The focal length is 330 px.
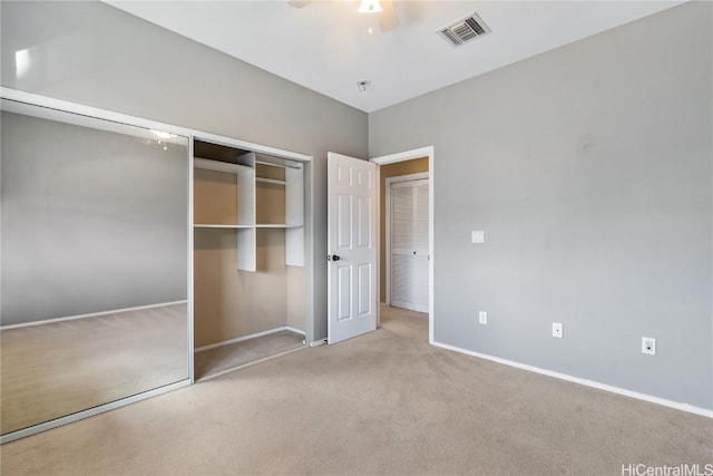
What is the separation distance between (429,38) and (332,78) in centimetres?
107

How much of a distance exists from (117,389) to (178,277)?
87 cm

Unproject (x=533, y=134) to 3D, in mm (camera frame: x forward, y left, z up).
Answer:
(2939, -1554, 912)

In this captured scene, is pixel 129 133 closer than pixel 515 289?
Yes

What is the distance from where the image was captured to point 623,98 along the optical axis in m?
2.51

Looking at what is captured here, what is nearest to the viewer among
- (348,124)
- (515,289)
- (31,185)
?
(31,185)

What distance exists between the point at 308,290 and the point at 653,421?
2923 mm

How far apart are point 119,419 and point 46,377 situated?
564 mm

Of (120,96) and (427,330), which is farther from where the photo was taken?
(427,330)

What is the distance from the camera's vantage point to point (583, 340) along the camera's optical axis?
269 centimetres

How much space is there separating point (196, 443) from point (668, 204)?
344cm

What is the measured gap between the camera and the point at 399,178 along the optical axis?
544cm

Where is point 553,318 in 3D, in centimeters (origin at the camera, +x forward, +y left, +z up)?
(284, -167, -68)

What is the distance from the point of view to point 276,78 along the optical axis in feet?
10.8

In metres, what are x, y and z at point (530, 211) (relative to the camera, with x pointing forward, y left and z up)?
(2.95, -1.54, 0.24)

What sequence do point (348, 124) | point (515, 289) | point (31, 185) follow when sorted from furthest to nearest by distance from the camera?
1. point (348, 124)
2. point (515, 289)
3. point (31, 185)

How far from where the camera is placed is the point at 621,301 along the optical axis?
252 cm

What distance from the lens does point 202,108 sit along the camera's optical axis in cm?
275

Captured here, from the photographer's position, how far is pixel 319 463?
1.76 m

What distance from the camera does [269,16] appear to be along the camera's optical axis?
7.86 ft

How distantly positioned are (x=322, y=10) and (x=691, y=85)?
8.41 ft

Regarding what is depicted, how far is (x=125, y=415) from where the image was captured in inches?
87.6
